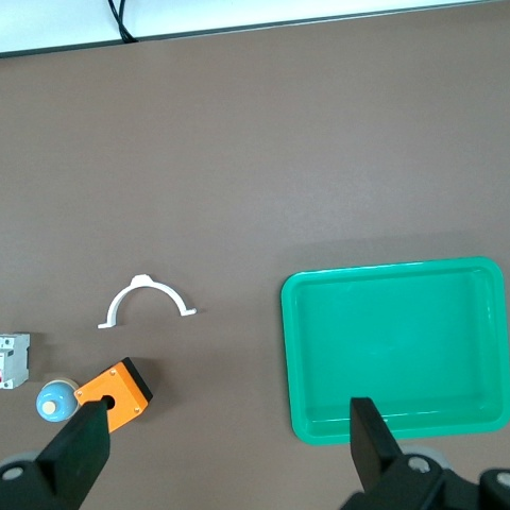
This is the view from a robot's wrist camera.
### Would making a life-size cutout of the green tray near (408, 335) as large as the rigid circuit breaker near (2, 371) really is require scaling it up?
No

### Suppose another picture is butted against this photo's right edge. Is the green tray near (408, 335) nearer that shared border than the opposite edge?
Yes

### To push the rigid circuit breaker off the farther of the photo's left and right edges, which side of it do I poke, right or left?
Left

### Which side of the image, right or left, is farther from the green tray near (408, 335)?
Left

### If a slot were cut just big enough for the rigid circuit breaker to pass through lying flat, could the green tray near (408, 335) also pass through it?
No

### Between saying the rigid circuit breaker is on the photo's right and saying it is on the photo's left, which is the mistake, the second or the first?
The first

